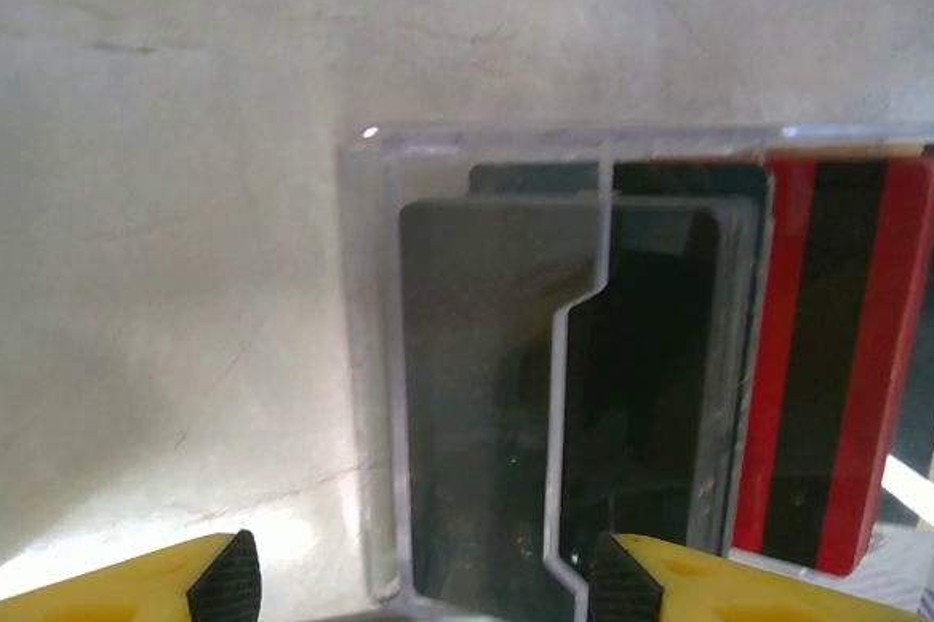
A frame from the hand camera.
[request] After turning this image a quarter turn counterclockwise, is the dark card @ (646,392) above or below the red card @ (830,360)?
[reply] below
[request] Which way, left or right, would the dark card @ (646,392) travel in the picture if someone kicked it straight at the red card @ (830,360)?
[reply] right
